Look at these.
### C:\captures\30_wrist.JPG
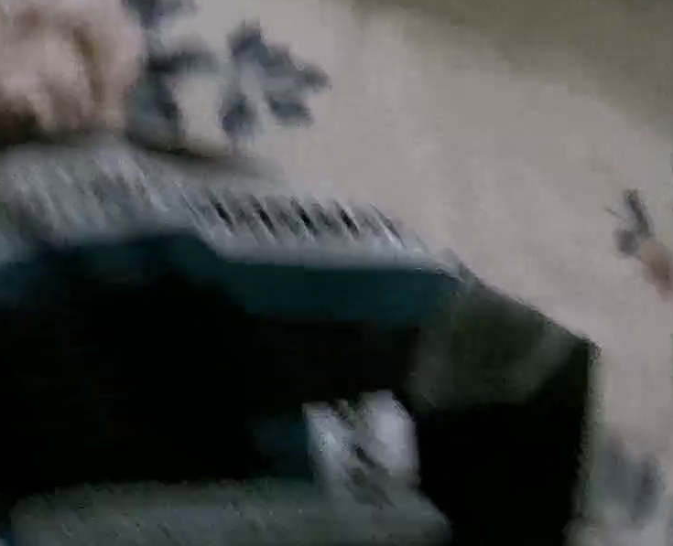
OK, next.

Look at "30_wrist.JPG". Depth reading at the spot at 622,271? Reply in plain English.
The camera is separated from the spot at 622,271 by 21.7 cm.
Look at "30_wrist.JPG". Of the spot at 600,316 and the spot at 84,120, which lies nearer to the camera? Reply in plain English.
Depth-wise, of the spot at 600,316 and the spot at 84,120, the nearer is the spot at 84,120.
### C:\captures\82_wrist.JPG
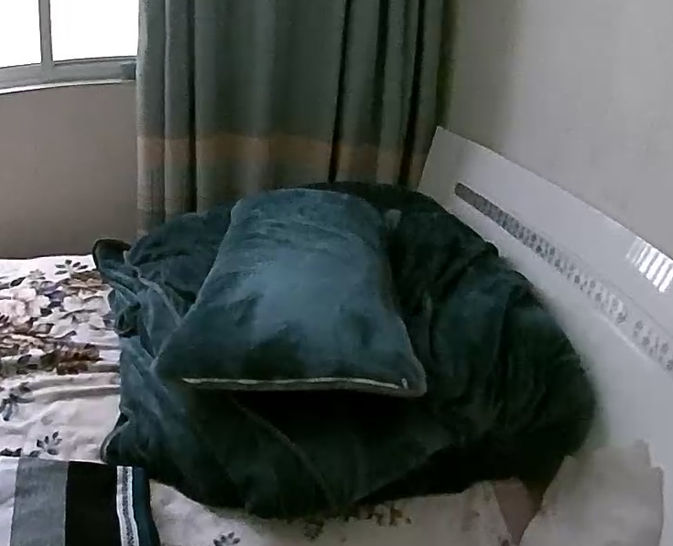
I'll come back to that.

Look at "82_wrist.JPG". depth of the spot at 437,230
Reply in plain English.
The distance from the camera to the spot at 437,230 is 112.7 cm.
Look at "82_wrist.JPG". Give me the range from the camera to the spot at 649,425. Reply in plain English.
The distance from the camera to the spot at 649,425 is 75.0 cm.
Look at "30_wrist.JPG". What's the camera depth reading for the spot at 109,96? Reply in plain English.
The distance from the camera to the spot at 109,96 comes out to 17.5 cm.
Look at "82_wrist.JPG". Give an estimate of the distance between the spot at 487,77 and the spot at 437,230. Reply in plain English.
Measured point to point, the spot at 487,77 and the spot at 437,230 are 48.5 cm apart.
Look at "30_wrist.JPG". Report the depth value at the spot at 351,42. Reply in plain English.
The estimated depth of the spot at 351,42 from the camera is 21.6 cm.
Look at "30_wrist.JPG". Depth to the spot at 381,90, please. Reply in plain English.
The distance from the camera to the spot at 381,90 is 20.9 cm.
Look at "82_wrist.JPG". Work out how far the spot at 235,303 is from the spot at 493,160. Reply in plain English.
As the crow flies, the spot at 235,303 to the spot at 493,160 is 76.6 cm.
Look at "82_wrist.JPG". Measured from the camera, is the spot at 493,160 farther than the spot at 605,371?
yep
